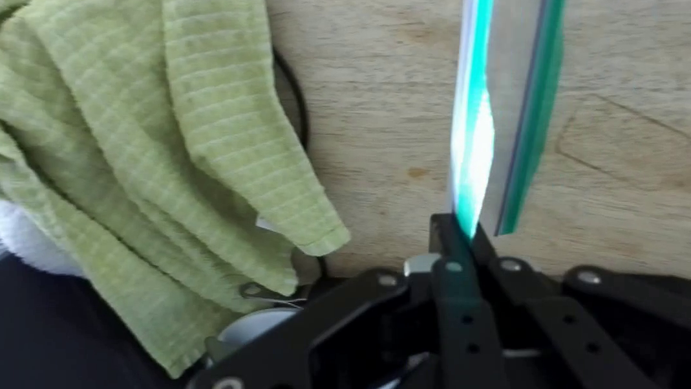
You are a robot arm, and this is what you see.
[INFO] shallower of the surface at (543,206) and the surface at (688,32): The surface at (688,32).
[INFO] measured depth of the surface at (326,330): 4 in.
[INFO] range the surface at (21,186) to the surface at (688,32): 15 in.
[INFO] the surface at (326,330) distance from the surface at (6,173): 10 in.
[INFO] the surface at (323,245) ↔ the surface at (543,206) distance: 6 in.
